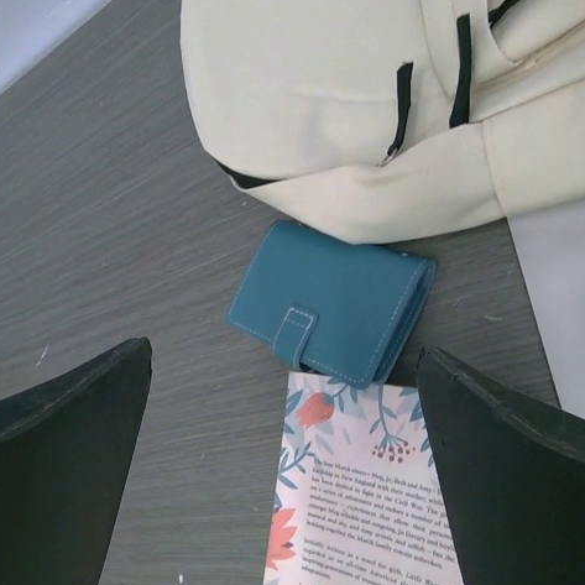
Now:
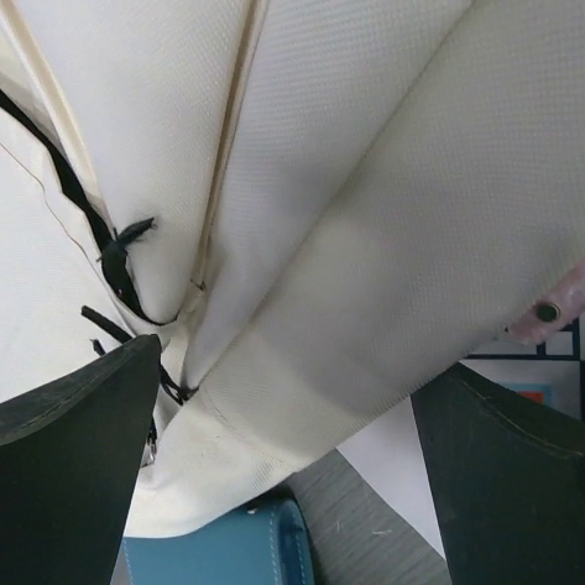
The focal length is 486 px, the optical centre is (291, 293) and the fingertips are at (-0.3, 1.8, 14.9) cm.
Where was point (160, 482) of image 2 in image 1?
[378, 181]
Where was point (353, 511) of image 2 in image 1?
[479, 294]
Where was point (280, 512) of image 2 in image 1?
[426, 265]
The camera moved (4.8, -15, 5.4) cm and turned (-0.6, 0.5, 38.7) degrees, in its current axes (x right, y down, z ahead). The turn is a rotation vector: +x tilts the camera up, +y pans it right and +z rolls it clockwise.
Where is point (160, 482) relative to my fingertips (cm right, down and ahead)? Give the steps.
Same point in image 1: (378, 181)
Lens distortion: small
Corrected for the turn = (378, 181) rotated by (0.6, -0.5, -38.7) degrees = (283, 148)
Disparity in y = 148 - 482 = -334 px
Pixels from centre = 148 - 293 = -145 px
Depth = (focal length · move down - pixels from centre · move ahead) / disparity = (486 · (-15) - (-145) · 5.4) / (-334) = (-7290 - (-783)) / (-334) = -6507 / (-334) = 19.5 cm
Right of the camera = (x - centre x) · depth / focal length = (160 - 291) · 19.5 / 486 = -5.3 cm
Down from the camera = (y - centre y) · depth / focal length = (482 - 293) · 19.5 / 486 = 7.6 cm
From the fingertips = (right, down, depth) - fingertips = (-5.3, 7.6, 19.5) - (-0.3, 1.8, 14.9) = (-5.0, 5.8, 4.6) cm
Would closing now pinch that exact spot? no
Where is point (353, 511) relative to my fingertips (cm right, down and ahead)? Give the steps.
Same point in image 1: (479, 294)
Lens distortion: small
Corrected for the turn = (479, 294) rotated by (0.6, -0.5, -38.7) degrees = (433, 173)
Disparity in y = 173 - 511 = -338 px
Pixels from centre = 173 - 293 = -120 px
Depth = (focal length · move down - pixels from centre · move ahead) / disparity = (486 · (-15) - (-120) · 5.4) / (-338) = (-7290 - (-648)) / (-338) = -6642 / (-338) = 19.7 cm
Right of the camera = (x - centre x) · depth / focal length = (353 - 291) · 19.7 / 486 = 2.5 cm
Down from the camera = (y - centre y) · depth / focal length = (511 - 293) · 19.7 / 486 = 8.8 cm
From the fingertips = (right, down, depth) - fingertips = (2.5, 8.8, 19.7) - (-0.3, 1.8, 14.9) = (2.8, 7.0, 4.8) cm
Would closing now pinch that exact spot? no
